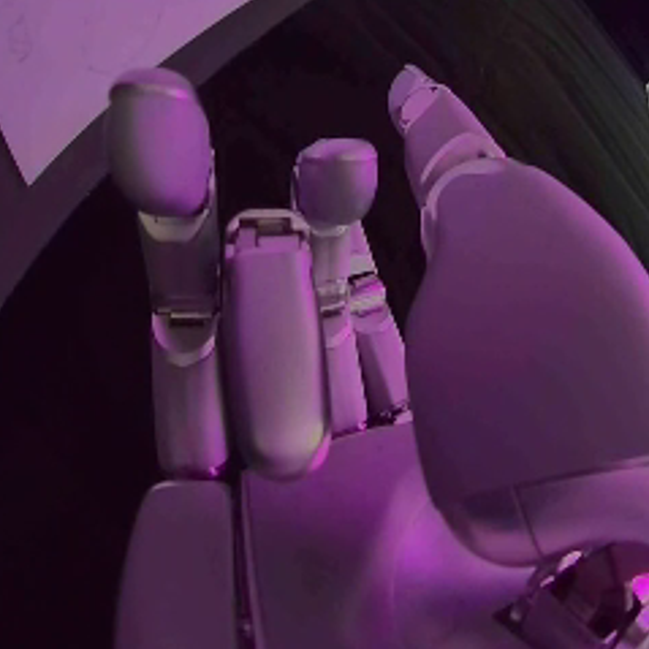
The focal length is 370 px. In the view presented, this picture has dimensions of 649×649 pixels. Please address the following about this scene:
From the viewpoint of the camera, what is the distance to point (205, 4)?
234 millimetres

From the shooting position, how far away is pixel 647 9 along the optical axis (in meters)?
1.314

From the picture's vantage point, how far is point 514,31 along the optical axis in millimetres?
1068

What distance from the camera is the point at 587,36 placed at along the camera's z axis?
1422 millimetres

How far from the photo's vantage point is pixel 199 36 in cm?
28.1

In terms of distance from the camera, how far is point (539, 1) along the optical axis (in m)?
1.291

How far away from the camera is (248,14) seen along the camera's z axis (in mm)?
318
